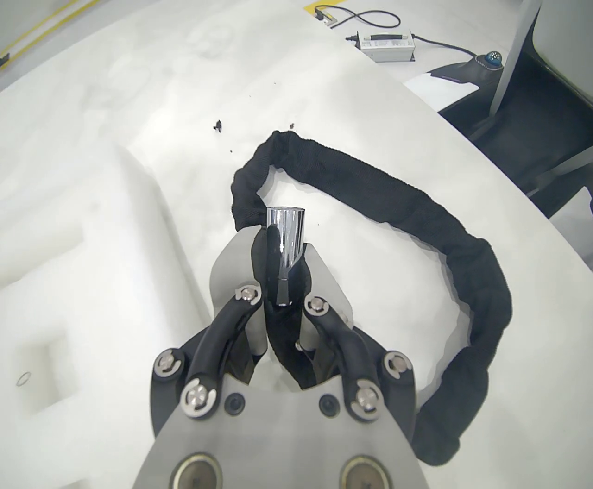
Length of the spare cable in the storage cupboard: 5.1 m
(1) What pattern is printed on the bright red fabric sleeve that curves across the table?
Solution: The sleeve is plain black.
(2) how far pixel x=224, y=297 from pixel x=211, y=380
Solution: Around 0.039 meters.
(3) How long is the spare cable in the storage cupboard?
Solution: The spare cable is 5.1 m long.
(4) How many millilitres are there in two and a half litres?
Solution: There are 2,500 millilitres in two and a half litres.
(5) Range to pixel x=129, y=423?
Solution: Around 0.115 meters.
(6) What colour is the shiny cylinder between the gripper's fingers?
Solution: Silver
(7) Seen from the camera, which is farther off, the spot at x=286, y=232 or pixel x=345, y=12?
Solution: Pixel x=345, y=12.
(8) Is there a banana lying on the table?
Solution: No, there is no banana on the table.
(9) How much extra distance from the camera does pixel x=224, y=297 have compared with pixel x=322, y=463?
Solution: Around 0.049 meters.
